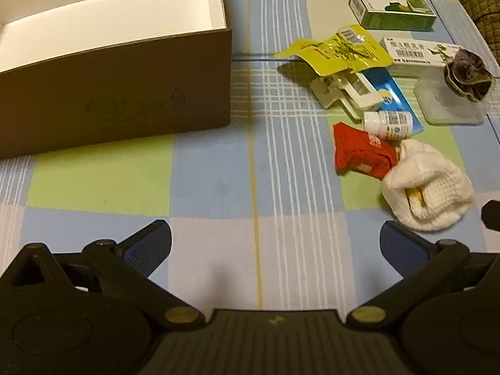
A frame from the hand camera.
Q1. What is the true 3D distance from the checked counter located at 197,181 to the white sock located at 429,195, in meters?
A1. ~0.195 m

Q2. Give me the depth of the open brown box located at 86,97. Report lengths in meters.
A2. ~0.211 m

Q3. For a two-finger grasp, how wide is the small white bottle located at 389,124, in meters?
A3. ~0.028 m

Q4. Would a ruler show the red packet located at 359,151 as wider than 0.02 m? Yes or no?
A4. yes

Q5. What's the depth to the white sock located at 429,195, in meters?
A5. ~0.236 m

